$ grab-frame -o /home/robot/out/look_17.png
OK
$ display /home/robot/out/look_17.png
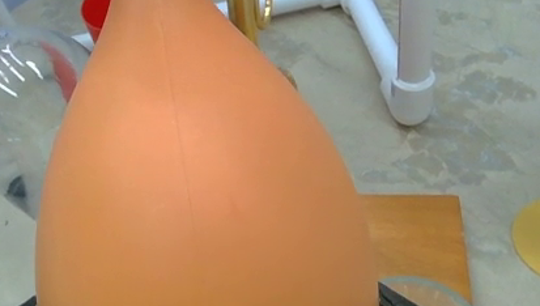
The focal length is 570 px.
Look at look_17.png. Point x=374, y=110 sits 51.0 centimeters from the camera.
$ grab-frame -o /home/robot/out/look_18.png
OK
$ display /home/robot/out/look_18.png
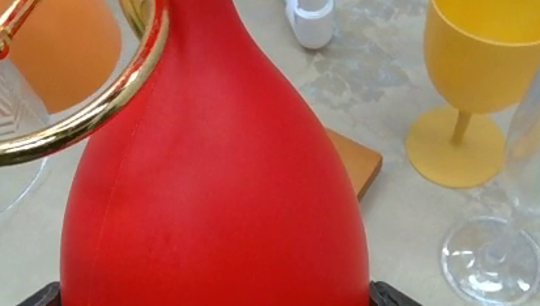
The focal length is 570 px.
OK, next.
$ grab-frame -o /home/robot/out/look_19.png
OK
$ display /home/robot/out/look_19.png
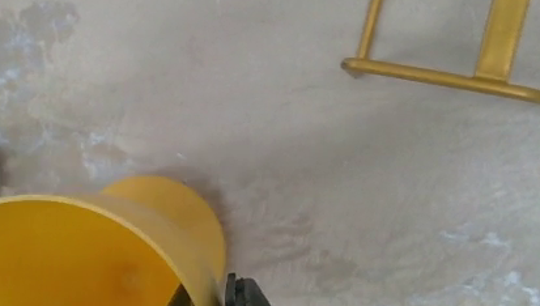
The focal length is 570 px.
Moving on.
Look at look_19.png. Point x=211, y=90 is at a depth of 28.4 centimeters.
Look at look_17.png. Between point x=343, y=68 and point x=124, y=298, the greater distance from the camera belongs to point x=343, y=68.
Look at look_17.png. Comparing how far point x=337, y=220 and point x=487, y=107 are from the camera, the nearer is point x=337, y=220.
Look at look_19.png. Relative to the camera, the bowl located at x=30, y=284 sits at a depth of 15.4 centimeters.
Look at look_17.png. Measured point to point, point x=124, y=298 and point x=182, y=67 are 3.7 centimeters apart.
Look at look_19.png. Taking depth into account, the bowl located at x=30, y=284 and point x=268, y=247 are 13.9 centimeters apart.
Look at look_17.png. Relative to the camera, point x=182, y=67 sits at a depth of 8.9 centimeters.
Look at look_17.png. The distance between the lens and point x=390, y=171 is 46.1 centimeters.
